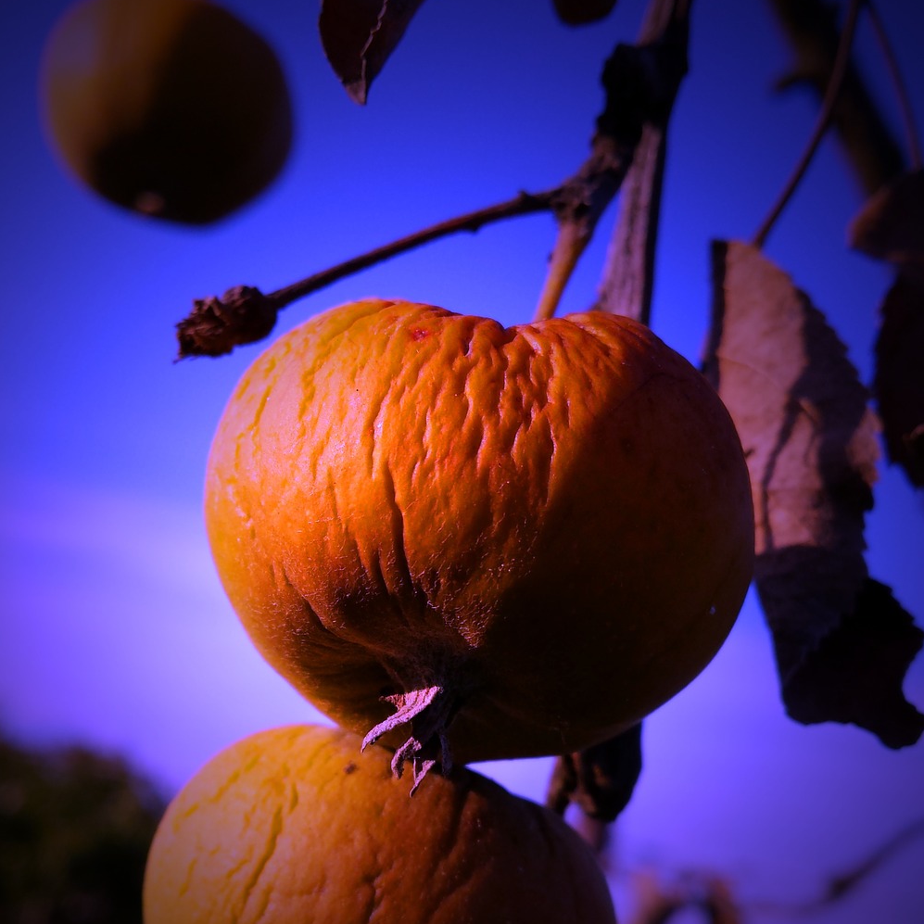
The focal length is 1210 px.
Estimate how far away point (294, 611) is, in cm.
11.2
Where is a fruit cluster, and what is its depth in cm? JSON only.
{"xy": [442, 657], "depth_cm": 11.0}
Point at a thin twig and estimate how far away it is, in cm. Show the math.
Pixel: (263, 310)
Edges: (177, 339), (562, 186)
Span in pixels = √((562 - 177)² + (339 - 186)²) = 414 px
Physical span ≈ 4.3 cm
Distance = focal length × physical span / span in pixels = 1210 × 4.3 / 414 = 12.6 cm
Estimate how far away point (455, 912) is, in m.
0.118
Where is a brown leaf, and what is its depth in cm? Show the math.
Pixel: (808, 498)
Edges: (748, 246), (887, 743)
Span in pixels = √((887 - 748)² + (743 - 246)²) = 516 px
Physical span ≈ 6.0 cm
Distance = focal length × physical span / span in pixels = 1210 × 6.0 / 516 = 14.1 cm
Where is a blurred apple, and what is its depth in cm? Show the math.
Pixel: (164, 103)
Edges: (53, 30), (276, 174)
Span in pixels = √((276 - 53)² + (174 - 30)²) = 265 px
Physical span ≈ 5.8 cm
Distance = focal length × physical span / span in pixels = 1210 × 5.8 / 265 = 26.5 cm
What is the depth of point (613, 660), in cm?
10.4
